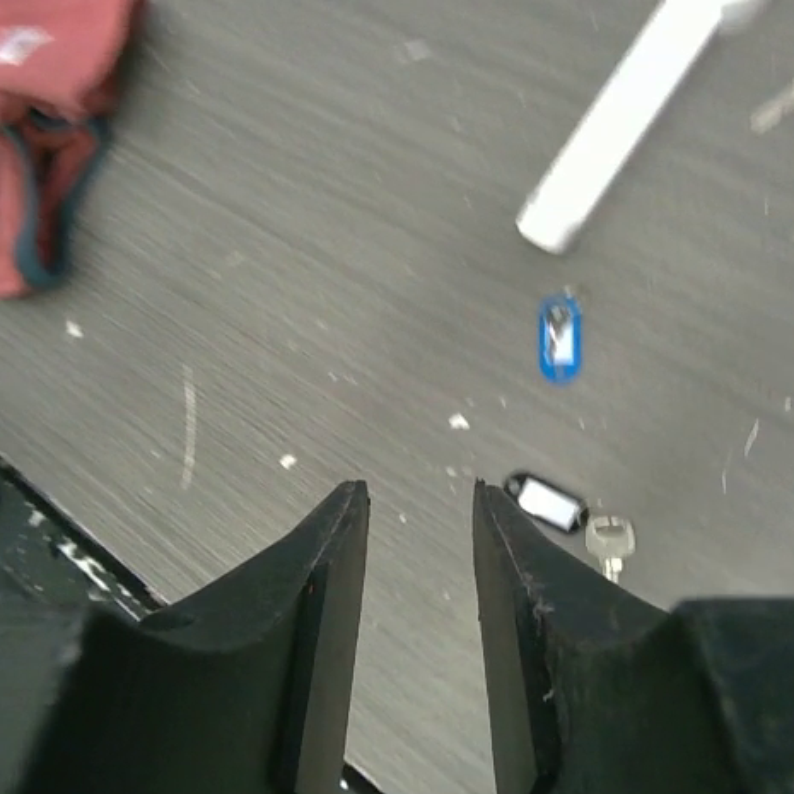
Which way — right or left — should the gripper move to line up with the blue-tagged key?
right
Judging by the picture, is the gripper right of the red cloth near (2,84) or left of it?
right
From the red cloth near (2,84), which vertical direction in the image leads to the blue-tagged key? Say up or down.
down
